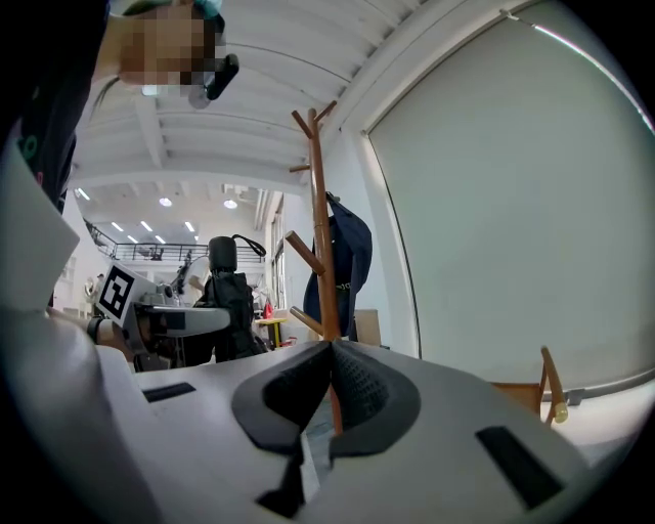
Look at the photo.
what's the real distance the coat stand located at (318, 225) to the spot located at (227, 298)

About 20.8 cm.

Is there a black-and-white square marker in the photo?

Yes, on the left.

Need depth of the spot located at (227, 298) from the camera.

About 17.6 cm.

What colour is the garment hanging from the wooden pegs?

The hanging garment is dark navy blue.

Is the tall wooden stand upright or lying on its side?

The wooden stand is upright.

